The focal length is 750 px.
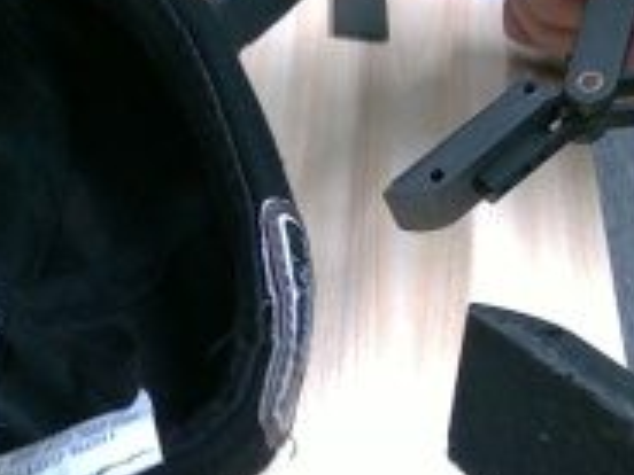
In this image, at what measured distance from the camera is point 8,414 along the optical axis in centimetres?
18.0

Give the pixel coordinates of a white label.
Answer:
(67,462)

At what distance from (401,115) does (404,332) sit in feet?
0.287

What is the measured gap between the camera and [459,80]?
11.70 inches

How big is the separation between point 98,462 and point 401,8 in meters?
0.254

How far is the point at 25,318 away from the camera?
0.633 ft

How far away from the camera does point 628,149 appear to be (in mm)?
1279

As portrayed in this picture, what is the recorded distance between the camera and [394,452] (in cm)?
20.7

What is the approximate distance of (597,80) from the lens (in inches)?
7.08

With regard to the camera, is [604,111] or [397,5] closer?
[604,111]

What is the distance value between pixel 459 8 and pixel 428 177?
0.165 m

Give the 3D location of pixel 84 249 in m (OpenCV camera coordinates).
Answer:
(-0.065, 0.003, 0.201)

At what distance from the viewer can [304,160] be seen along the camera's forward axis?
261mm

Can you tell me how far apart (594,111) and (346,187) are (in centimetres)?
9.2

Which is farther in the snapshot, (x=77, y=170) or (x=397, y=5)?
(x=397, y=5)

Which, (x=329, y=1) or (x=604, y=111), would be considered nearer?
(x=604, y=111)

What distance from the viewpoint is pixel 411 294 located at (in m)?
0.238

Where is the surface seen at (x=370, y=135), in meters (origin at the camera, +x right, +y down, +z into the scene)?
(0.017, -0.035, 0.273)
